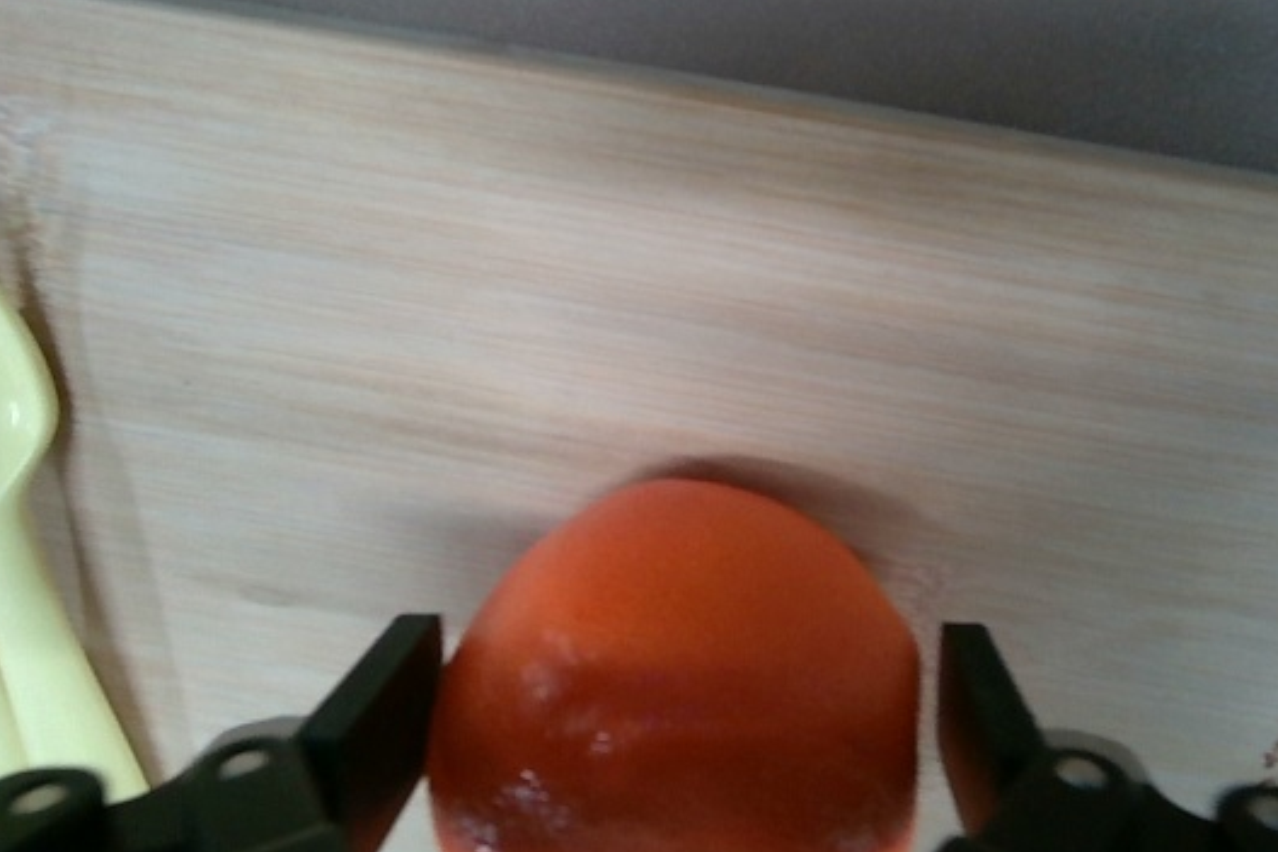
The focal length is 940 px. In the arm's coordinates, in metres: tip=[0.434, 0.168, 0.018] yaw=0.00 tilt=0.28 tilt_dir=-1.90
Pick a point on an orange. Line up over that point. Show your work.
Orange: pixel (681, 698)
Where the gripper would land: (700, 641)
Gap right in the image ≈ 0.006 m, ignoring height (the point only appears left of the landing spot because of the viewpoint)
Gap up in the image ≈ 0.029 m, ignoring height (the point only appears below the landing spot because of the viewpoint)
Image right, in the arm's axes = (cos(yaw), sin(yaw)) = (cos(0.00), sin(0.00)) = (1.000, 0.000)
Image up, in the arm's axes = (-sin(yaw), cos(yaw)) = (0.000, 1.000)
Move = gap right × image right + gap up × image up = 0.006 × (1.000, 0.000) + 0.029 × (0.000, 1.000) = (0.006, 0.029) m
New position = tip + move = (0.434, 0.168) + (0.006, 0.029) = (0.440, 0.197) m
Distance to move = √(0.006² + 0.029²) = 0.030 m
Lined up to begin with (within 0.02 m)? 0.030 ≥ 0.02, so no
